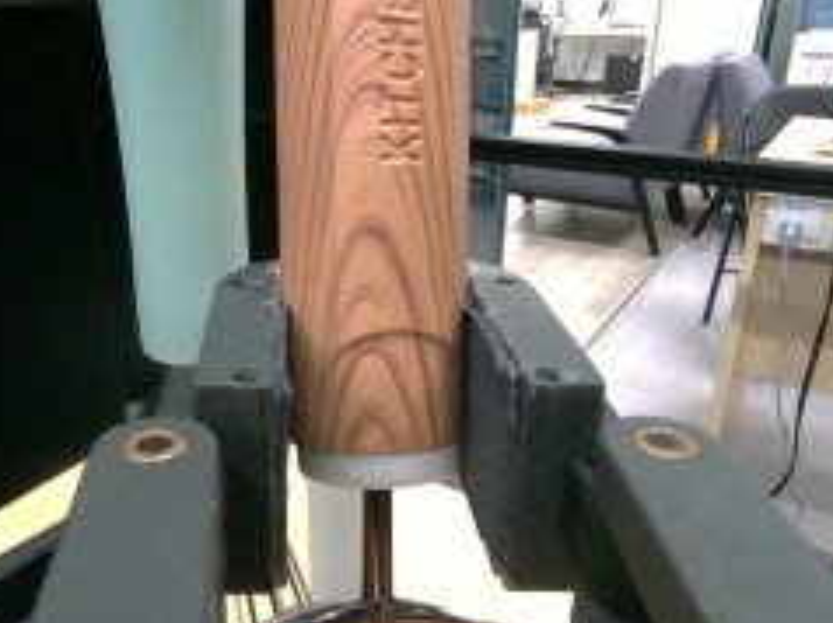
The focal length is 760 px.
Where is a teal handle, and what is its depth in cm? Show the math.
Pixel: (169, 113)
Edge pixels: (116, 124), (242, 123)
Span in the image = √((242 − 116)² + (124 − 123)²) = 126 px
True span ≈ 2.1 cm
Distance from the camera = focal length × true span / span in the image = 760 × 2.1 / 126 = 12.7 cm
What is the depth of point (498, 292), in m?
0.096
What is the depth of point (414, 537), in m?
0.536
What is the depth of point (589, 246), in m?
3.221
